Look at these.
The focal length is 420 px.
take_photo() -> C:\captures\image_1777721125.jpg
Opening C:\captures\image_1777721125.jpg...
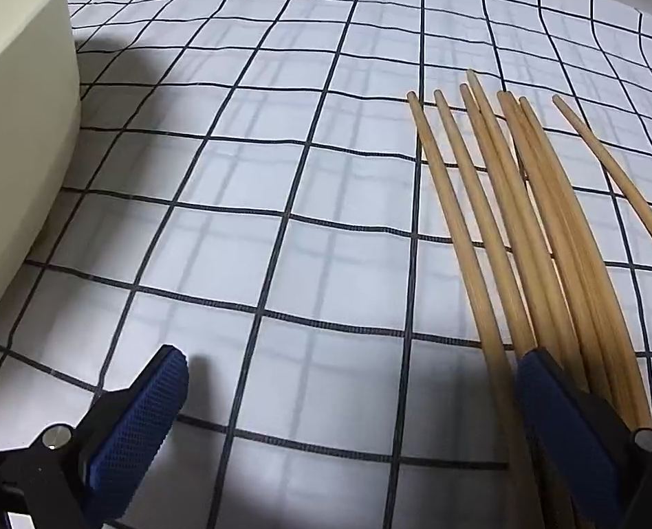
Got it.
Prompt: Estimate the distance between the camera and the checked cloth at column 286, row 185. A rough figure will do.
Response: 162mm

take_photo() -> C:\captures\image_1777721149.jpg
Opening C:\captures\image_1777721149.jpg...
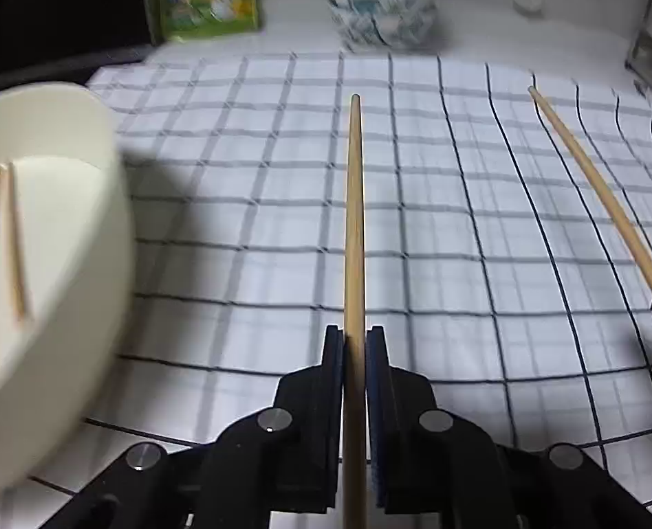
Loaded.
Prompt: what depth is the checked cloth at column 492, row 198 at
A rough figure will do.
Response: 270mm

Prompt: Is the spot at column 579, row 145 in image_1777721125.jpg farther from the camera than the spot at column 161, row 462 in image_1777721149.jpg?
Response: Yep

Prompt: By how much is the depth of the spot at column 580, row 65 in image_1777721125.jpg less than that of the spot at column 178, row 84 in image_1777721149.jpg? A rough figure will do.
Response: 146mm

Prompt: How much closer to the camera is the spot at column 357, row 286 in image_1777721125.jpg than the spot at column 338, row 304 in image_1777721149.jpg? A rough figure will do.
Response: 79mm

